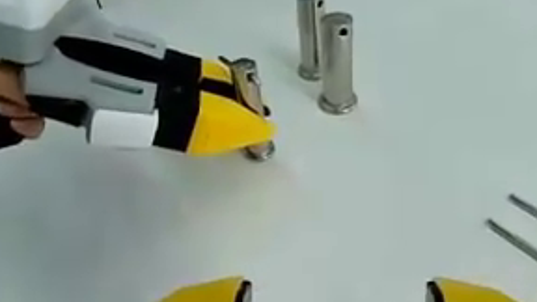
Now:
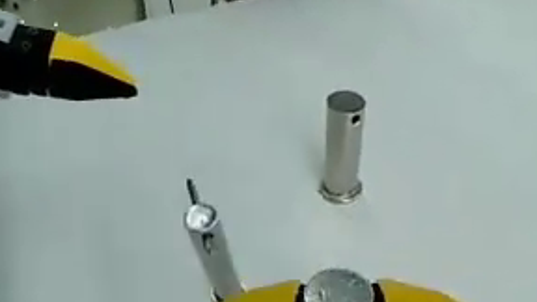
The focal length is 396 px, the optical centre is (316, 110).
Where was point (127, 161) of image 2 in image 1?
hidden
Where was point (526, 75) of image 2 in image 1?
out of view
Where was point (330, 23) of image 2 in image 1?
out of view
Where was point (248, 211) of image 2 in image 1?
hidden
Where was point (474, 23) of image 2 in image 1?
out of view
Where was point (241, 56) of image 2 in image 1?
[201, 13]
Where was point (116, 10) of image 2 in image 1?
hidden
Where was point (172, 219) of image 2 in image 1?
hidden
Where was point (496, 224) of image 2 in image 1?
[445, 71]
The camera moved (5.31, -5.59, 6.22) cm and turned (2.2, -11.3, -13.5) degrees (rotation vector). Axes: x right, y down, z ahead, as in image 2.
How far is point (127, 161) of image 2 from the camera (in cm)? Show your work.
Same point in image 1: hidden, so can't triangulate
Depth ≈ 24.5 cm
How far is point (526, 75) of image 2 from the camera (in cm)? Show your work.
Same point in image 1: out of view, so can't triangulate
Depth ≈ 35.2 cm
